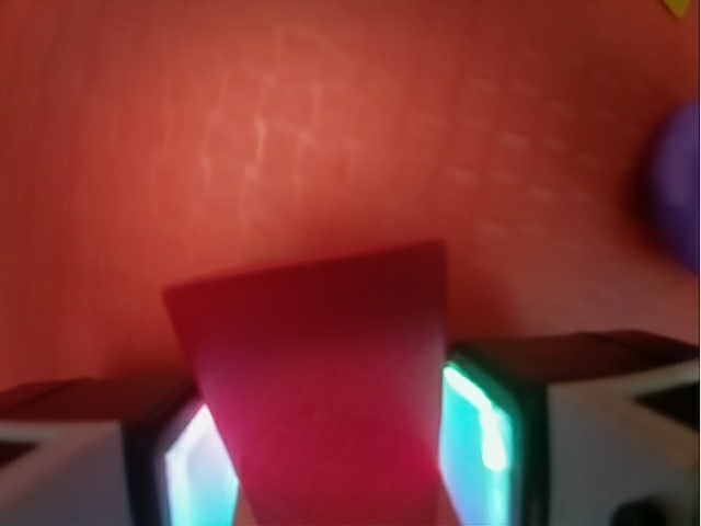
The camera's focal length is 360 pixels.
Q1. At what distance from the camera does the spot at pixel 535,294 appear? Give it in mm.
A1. 77 mm or so.

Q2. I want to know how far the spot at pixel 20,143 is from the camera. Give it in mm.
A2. 71 mm, roughly.

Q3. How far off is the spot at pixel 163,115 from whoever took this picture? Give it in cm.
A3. The camera is 7.1 cm from the spot at pixel 163,115.

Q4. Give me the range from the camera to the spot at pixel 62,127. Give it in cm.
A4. Roughly 7.1 cm.

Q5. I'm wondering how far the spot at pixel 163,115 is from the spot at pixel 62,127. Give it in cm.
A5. Close to 2.2 cm.

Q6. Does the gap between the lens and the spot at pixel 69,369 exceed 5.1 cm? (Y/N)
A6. Y

